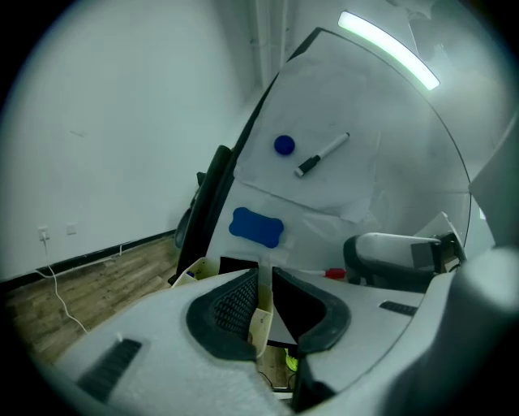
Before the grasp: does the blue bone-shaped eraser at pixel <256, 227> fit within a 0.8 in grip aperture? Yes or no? no
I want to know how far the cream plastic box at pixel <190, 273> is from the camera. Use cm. Depth: 13.9 cm.
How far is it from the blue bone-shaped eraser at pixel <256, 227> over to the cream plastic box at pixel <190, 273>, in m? They're about 0.109 m apart.
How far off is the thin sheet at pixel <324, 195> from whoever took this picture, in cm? It's 16.2 cm away.
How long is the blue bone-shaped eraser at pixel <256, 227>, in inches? I'd put the blue bone-shaped eraser at pixel <256, 227> at 2.7 in.
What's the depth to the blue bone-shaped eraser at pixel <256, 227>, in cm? Depth: 16.3 cm.
